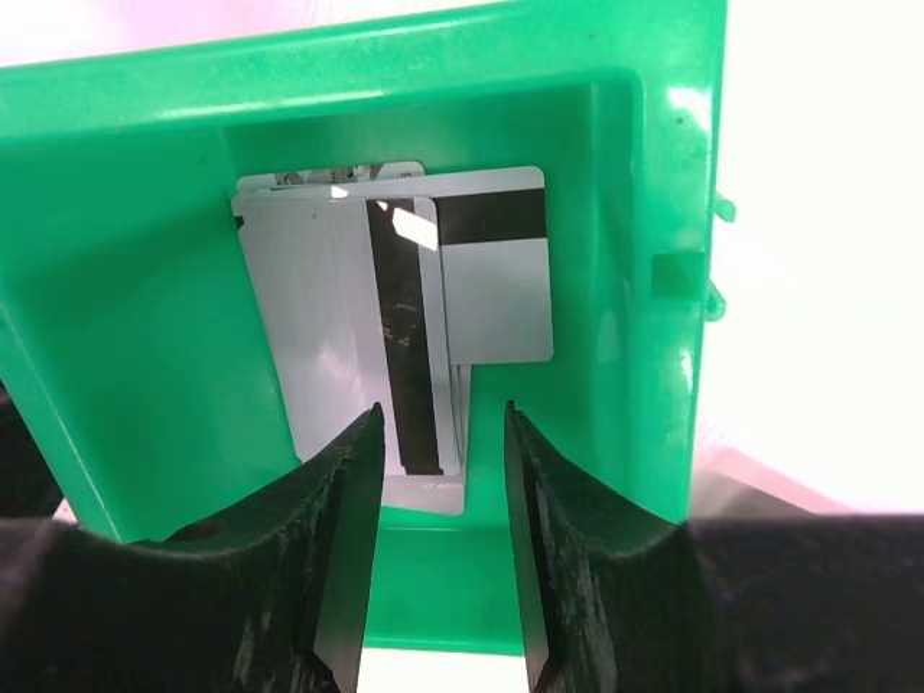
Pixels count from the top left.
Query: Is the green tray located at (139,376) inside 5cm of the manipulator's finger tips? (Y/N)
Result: N.
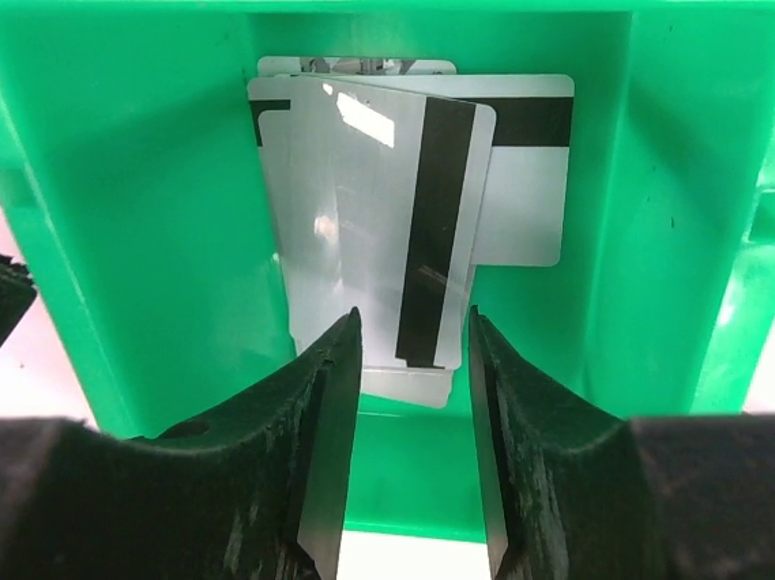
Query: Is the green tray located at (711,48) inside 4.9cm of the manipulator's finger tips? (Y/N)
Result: N.
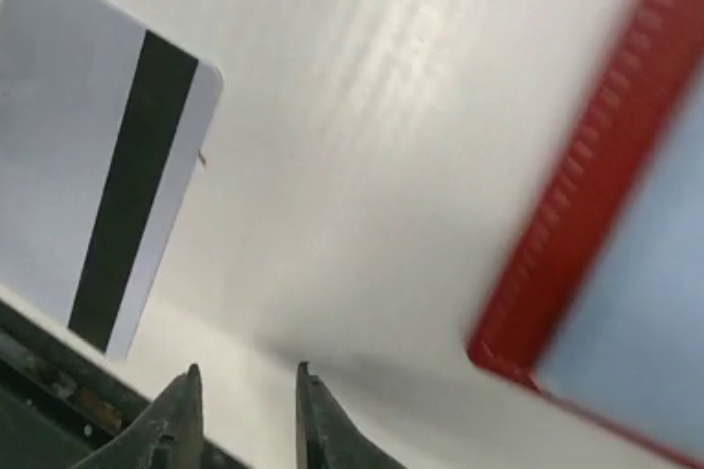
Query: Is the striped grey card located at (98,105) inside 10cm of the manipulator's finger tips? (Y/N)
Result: Y.
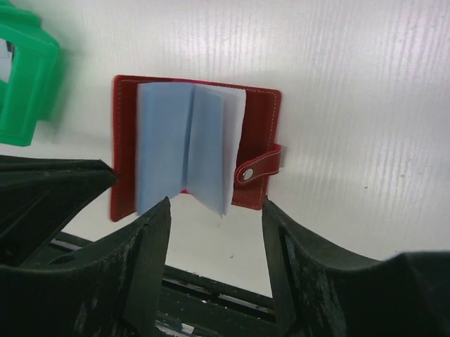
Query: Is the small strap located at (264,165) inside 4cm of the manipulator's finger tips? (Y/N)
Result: N.
